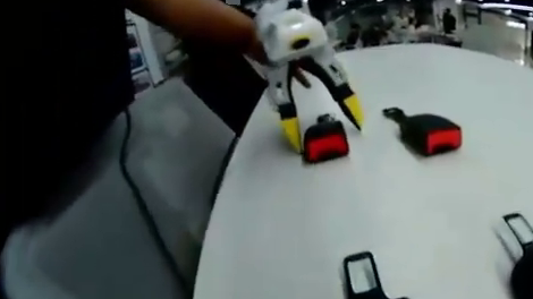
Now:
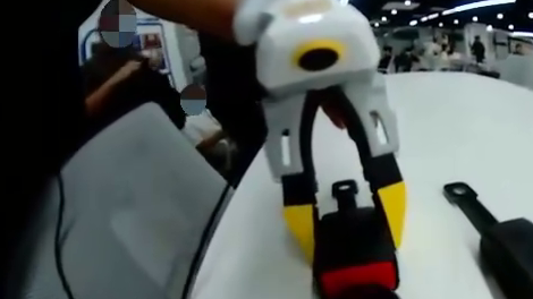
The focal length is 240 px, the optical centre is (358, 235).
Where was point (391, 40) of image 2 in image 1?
[359, 16]
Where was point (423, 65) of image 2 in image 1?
[391, 38]
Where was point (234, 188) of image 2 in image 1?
[239, 136]
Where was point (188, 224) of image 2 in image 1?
[213, 158]
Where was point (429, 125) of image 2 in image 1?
[381, 84]
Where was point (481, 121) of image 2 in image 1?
[424, 79]
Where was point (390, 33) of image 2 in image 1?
[357, 10]
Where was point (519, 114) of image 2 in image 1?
[462, 72]
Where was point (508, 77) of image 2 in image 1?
[469, 45]
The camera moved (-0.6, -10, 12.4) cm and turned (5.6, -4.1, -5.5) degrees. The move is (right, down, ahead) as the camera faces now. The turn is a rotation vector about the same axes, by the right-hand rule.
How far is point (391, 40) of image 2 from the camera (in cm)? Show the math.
Same point in image 1: (359, 16)
Lens distortion: too large to triangulate
Estimated depth ≈ 395.0 cm
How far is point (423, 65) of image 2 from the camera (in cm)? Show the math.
Same point in image 1: (391, 38)
Lens distortion: too large to triangulate
Estimated depth ≈ 410.1 cm
